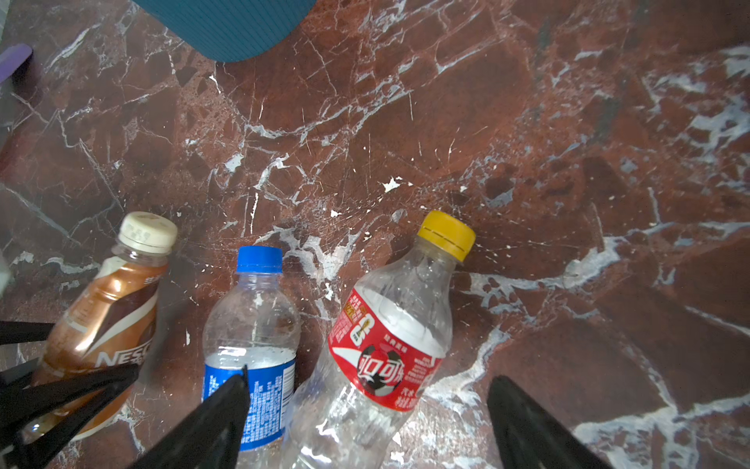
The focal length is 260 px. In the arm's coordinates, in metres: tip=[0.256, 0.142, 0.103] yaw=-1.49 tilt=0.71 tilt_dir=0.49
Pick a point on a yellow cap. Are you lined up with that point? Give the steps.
Yellow cap: at (441, 230)
Where the gripper would land if lowered vertically: (385, 361)
Offset right in the picture ≈ 0.029 m
Offset up in the picture ≈ 0.061 m
Picture right, in the arm's axes = (cos(yaw), sin(yaw)) = (cos(-1.49), sin(-1.49)) = (0.081, -0.997)
Picture up, in the arm's axes = (-sin(yaw), cos(yaw)) = (0.997, 0.081)
Move = offset right × picture right + offset up × picture up = 0.029 × (0.081, -0.997) + 0.061 × (0.997, 0.081) = (0.063, -0.024) m
Target = tip + move = (0.256, 0.142) + (0.063, -0.024) = (0.319, 0.118) m
Distance to move = √(0.063² + (-0.024)²) = 0.067 m
Lined up (within 0.02 m)? 0.067 ≥ 0.02, so no
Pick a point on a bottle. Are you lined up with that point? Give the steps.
Bottle: at (391, 334)
Where the gripper would land if lowered vertically: (385, 361)
Offset right in the picture ≈ 0.004 m
Offset up in the picture ≈ 0.012 m
Picture right, in the arm's axes = (cos(yaw), sin(yaw)) = (cos(-1.49), sin(-1.49)) = (0.081, -0.997)
Picture up, in the arm's axes = (-sin(yaw), cos(yaw)) = (0.997, 0.081)
Move = offset right × picture right + offset up × picture up = 0.004 × (0.081, -0.997) + 0.012 × (0.997, 0.081) = (0.012, -0.003) m
Target = tip + move = (0.256, 0.142) + (0.012, -0.003) = (0.268, 0.139) m
Distance to move = √(0.012² + (-0.003)²) = 0.012 m
Lined up (within 0.02 m)? 0.012 < 0.02, so yes
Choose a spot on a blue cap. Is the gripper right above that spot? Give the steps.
Blue cap: at (259, 259)
Where the gripper would land if lowered vertically: (385, 361)
Offset right in the picture ≈ -0.093 m
Offset up in the picture ≈ 0.051 m
Picture right, in the arm's axes = (cos(yaw), sin(yaw)) = (cos(-1.49), sin(-1.49)) = (0.081, -0.997)
Picture up, in the arm's axes = (-sin(yaw), cos(yaw)) = (0.997, 0.081)
Move = offset right × picture right + offset up × picture up = -0.093 × (0.081, -0.997) + 0.051 × (0.997, 0.081) = (0.043, 0.097) m
Target = tip + move = (0.256, 0.142) + (0.043, 0.097) = (0.299, 0.239) m
Distance to move = √(0.043² + 0.097²) = 0.106 m
Lined up (within 0.02 m)? 0.106 ≥ 0.02, so no
